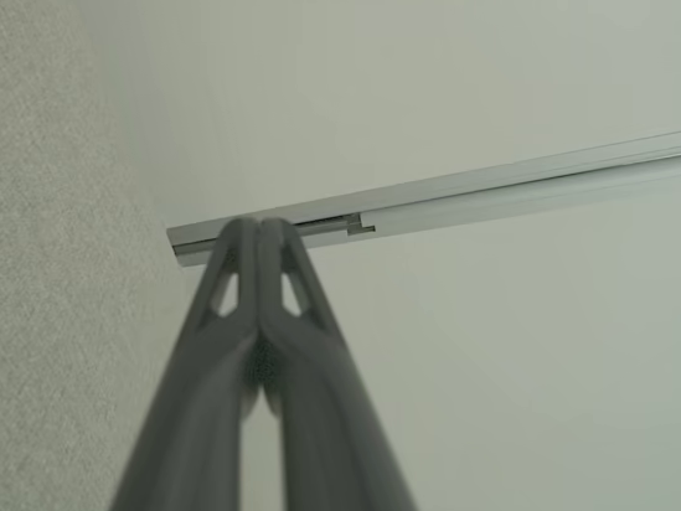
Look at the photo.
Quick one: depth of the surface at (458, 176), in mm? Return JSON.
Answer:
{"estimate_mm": 735}
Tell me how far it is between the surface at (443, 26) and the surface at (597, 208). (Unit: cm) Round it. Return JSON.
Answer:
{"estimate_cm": 29}
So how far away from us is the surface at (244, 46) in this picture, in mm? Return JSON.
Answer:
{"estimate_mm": 652}
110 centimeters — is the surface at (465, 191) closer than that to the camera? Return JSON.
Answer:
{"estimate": true}
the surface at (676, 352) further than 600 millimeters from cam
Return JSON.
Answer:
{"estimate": true}
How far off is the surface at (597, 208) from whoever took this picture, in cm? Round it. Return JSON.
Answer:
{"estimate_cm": 76}
